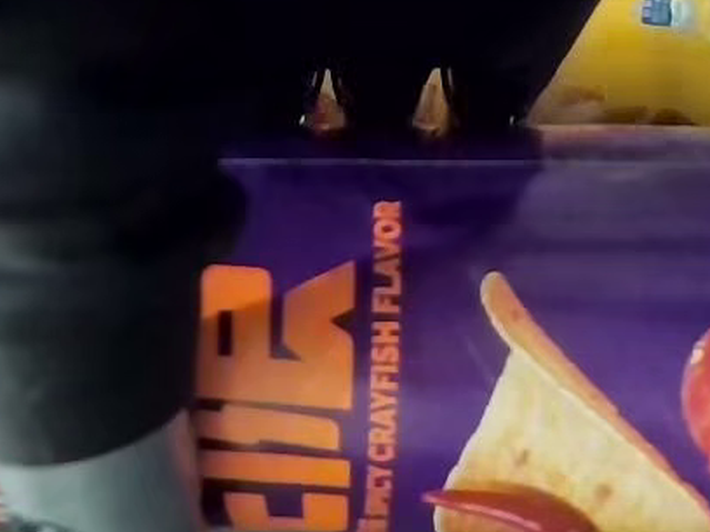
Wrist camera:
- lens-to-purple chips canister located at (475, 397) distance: 8 centimeters
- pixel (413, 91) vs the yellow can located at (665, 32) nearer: Pixel (413, 91)
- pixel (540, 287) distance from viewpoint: 8 centimeters
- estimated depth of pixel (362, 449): 8 centimeters
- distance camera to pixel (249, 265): 7 centimeters
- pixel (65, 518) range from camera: 6 centimeters
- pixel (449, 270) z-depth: 8 centimeters
